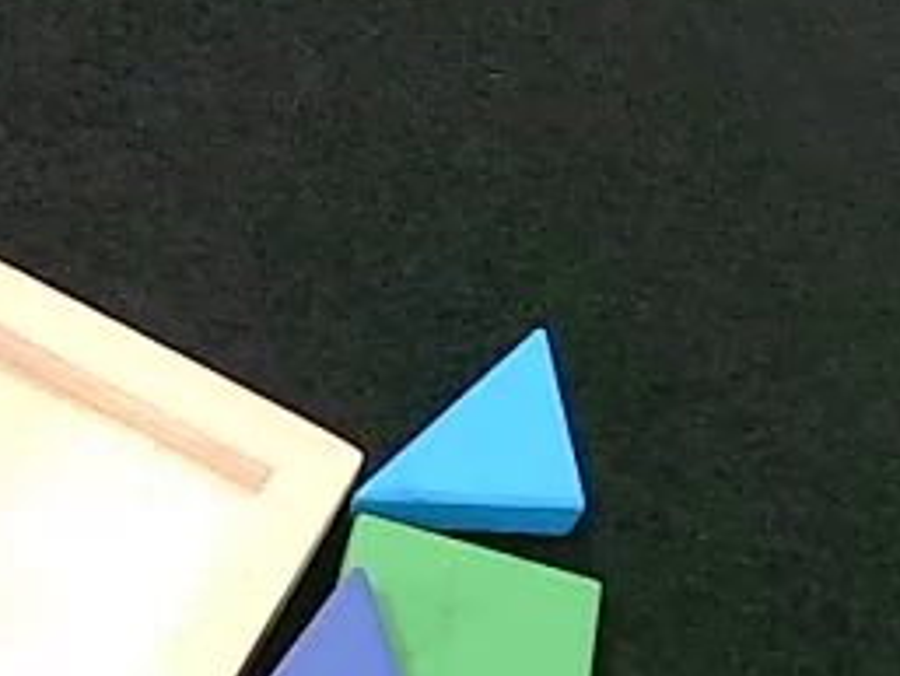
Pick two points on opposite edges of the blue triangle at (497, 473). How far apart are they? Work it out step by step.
Physical span ≈ 2.5 cm
Edge pixels: (441, 411), (556, 538)
Span in the image = √((556 - 441)² + (538 - 411)²) = 171 px
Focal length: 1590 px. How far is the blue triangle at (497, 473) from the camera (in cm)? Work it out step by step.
Distance = focal length × physical span / span in the image = 1590 × 2.5 / 171 = 23.2 cm
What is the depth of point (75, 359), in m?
0.23
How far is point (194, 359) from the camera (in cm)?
23.5
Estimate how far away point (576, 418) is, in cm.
24.3
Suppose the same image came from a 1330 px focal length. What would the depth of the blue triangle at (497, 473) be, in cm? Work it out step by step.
Distance = focal length × physical span / span in the image = 1330 × 2.5 / 171 = 19.4 cm
